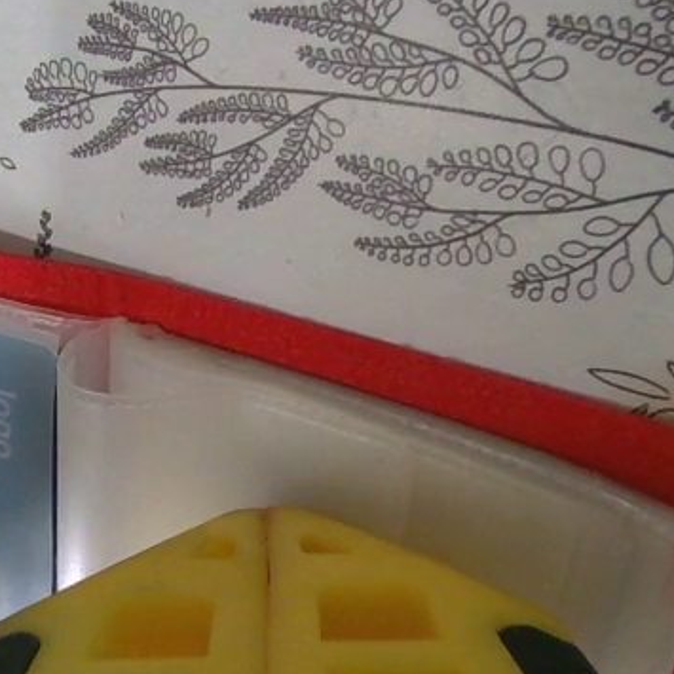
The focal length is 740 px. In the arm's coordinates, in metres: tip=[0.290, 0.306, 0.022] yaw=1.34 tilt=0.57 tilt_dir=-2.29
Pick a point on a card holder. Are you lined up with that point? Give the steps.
Card holder: at (183, 433)
Going straight down, the gripper lands at: (298, 514)
Gap right in the image ≈ -0.013 m
Gap up in the image ≈ 0.012 m
Image right, in the arm's axes = (cos(yaw), sin(yaw)) = (cos(1.34), sin(1.34)) = (0.229, 0.973)
Image up, in the arm's axes = (-sin(yaw), cos(yaw)) = (-0.973, 0.229)
Move = gap right × image right + gap up × image up = -0.013 × (0.229, 0.973) + 0.012 × (-0.973, 0.229) = (-0.015, -0.010) m
Goal = tip + move = (0.290, 0.306) + (-0.015, -0.010) = (0.275, 0.296) m
Length of the move = √((-0.015)² + (-0.010)²) = 0.018 m
Lined up (within 0.02 m)? 0.018 < 0.02, so yes
